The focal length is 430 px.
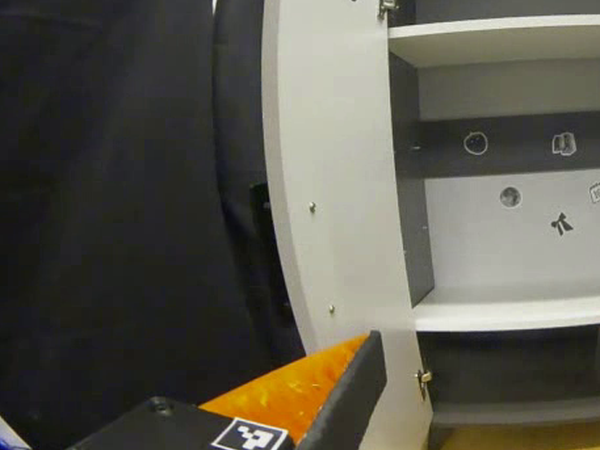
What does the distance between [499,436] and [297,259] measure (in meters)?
0.667

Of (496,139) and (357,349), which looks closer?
(357,349)

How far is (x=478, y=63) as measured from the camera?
2.150 ft

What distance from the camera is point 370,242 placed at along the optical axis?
466mm

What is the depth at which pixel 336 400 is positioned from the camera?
0.118 metres

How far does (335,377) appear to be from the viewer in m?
0.135

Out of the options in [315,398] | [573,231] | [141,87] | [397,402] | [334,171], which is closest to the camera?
[315,398]

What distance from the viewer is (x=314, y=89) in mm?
347

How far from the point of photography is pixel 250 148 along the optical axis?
111.0 cm

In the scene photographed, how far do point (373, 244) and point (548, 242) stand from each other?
0.430 meters

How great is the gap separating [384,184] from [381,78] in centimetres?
15.0

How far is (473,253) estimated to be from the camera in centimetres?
76.5

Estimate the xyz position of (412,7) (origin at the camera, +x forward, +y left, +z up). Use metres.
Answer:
(0.633, -0.169, 0.435)

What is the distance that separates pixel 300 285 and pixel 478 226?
1.748ft

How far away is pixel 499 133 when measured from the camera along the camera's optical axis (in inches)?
26.53

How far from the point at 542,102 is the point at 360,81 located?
415 millimetres

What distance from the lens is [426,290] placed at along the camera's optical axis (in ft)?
2.447

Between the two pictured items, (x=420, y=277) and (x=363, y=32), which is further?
(x=420, y=277)

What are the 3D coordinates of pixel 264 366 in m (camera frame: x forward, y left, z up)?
(1.181, 0.141, -0.459)

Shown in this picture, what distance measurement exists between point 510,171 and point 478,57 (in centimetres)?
24.9

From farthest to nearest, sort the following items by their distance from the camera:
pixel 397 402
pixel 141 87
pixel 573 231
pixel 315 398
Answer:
pixel 141 87, pixel 573 231, pixel 397 402, pixel 315 398

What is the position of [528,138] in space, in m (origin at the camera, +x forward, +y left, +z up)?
(0.651, -0.402, 0.174)
